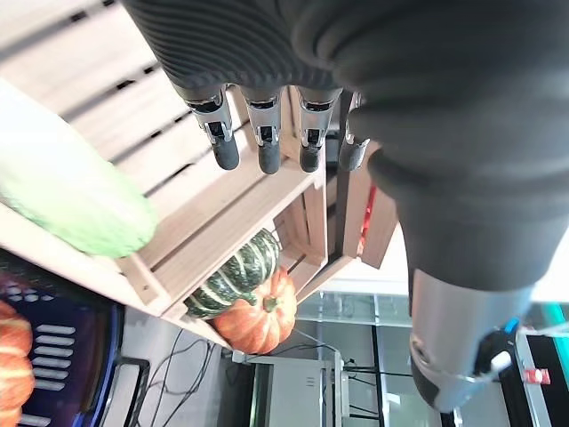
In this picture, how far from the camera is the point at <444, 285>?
approx. 0.066 metres
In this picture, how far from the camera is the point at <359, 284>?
approx. 1.064 metres
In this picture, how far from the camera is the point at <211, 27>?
approx. 0.066 metres
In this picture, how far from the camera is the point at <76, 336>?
approx. 0.431 metres
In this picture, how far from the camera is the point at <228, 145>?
approx. 0.154 metres
